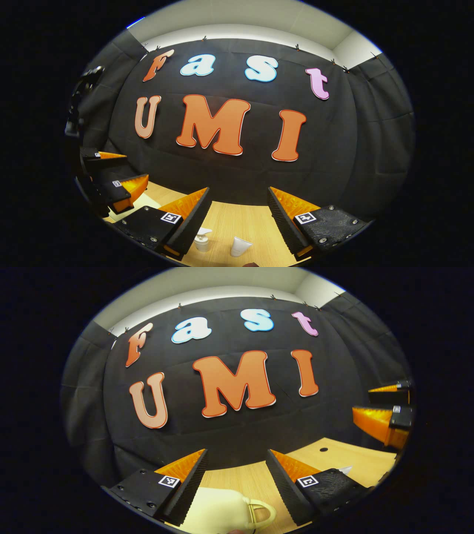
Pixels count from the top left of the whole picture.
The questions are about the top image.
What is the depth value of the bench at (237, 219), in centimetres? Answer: Its depth is about 46 centimetres.
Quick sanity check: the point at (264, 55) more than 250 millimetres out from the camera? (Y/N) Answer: Y.
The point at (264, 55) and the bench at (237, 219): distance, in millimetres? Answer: I get 1102 millimetres.
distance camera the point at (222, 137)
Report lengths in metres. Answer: The depth is 0.57 metres.
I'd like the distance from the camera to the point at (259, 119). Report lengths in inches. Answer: 23 inches, roughly.
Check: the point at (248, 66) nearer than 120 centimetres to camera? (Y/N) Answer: Y.
